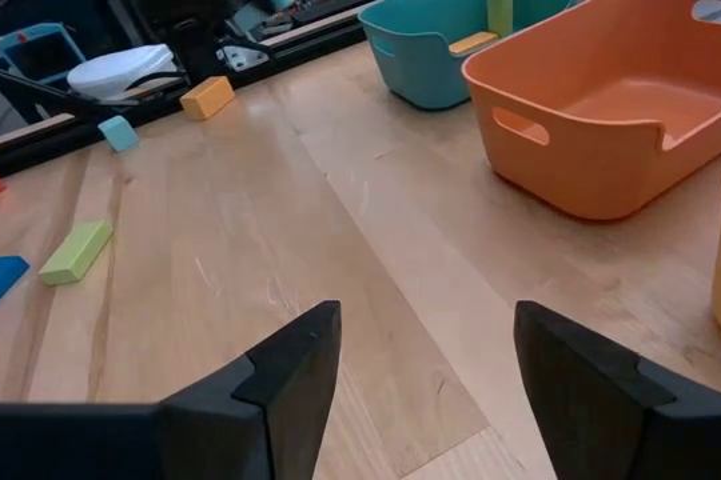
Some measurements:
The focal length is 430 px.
In the image, should the orange bin at column 622, row 91 move up or down to reach the block at column 68, row 264? down
Which horizontal direction does the block at column 68, row 264 take toward the orange bin at column 622, row 91 in this image, right or left? right
